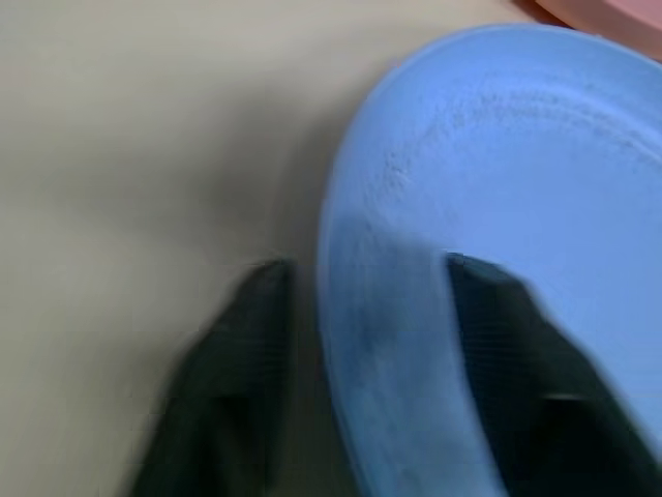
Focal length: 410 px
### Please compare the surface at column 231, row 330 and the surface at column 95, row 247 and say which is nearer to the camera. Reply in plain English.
Closer: the surface at column 231, row 330

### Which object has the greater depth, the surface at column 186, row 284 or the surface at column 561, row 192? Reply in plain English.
The surface at column 561, row 192 is more distant.

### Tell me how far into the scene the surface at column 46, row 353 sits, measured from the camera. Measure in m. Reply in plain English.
Close to 0.087 metres.

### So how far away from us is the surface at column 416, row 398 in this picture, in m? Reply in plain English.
0.099 metres.

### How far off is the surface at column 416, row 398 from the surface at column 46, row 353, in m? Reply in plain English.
It comes to 0.084 metres.

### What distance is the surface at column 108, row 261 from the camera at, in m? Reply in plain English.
It's roughly 0.099 metres from the lens.

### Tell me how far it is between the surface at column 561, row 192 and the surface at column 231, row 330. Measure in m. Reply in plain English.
It comes to 0.133 metres.

